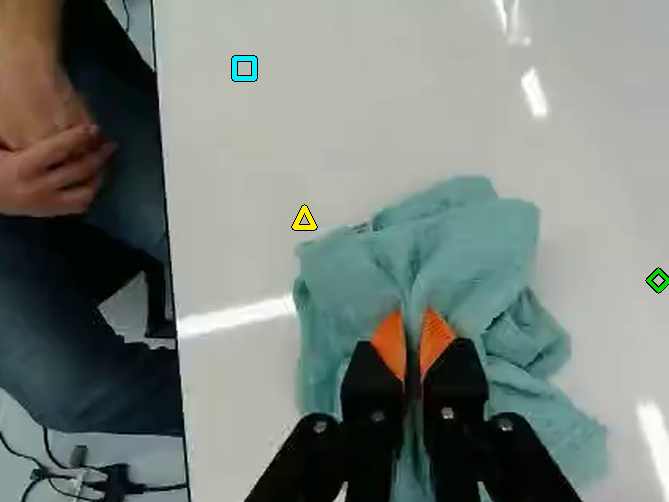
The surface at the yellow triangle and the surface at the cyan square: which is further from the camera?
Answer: the surface at the cyan square
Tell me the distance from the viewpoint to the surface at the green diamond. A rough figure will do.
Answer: around 20 cm
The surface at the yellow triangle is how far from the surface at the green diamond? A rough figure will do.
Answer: around 24 cm
